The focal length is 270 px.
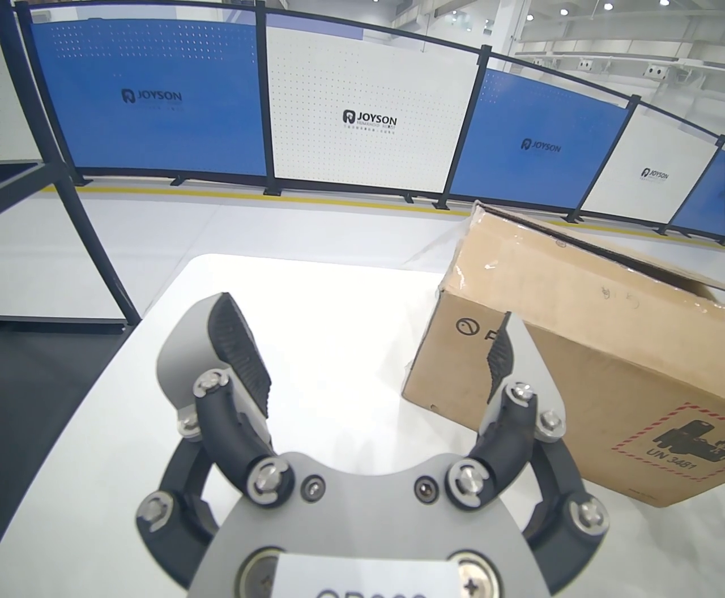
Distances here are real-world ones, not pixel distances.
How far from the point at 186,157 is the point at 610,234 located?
3625 millimetres

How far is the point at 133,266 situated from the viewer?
125.6 cm

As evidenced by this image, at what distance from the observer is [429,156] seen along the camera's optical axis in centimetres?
208.5

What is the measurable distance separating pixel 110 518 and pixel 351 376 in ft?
0.795

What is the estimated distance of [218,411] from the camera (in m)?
0.069

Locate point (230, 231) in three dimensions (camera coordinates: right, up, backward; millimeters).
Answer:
(-850, 412, -1627)

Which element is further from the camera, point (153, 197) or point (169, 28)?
point (153, 197)

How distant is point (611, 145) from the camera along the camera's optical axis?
7.031 ft

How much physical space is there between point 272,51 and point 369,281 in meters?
1.956

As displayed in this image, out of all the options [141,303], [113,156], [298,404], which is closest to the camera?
[298,404]

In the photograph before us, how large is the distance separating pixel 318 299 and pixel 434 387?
0.226 meters

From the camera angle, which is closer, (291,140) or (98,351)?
(98,351)

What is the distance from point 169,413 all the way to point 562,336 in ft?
1.178

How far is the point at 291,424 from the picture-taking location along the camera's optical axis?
275mm

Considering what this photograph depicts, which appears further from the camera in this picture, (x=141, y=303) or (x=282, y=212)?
(x=282, y=212)

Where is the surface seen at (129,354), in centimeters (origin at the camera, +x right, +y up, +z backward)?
(-28.1, -6.5, -30.3)

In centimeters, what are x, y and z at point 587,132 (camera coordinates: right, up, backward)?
(177.6, 136.4, -206.9)

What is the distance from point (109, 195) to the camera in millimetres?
1782

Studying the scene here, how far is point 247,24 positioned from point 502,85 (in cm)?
170.7

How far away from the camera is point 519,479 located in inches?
10.27

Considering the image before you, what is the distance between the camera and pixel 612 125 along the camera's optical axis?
2.044 metres

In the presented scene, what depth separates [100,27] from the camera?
1.345 meters

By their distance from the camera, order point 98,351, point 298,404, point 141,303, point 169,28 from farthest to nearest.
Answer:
point 169,28 → point 141,303 → point 98,351 → point 298,404
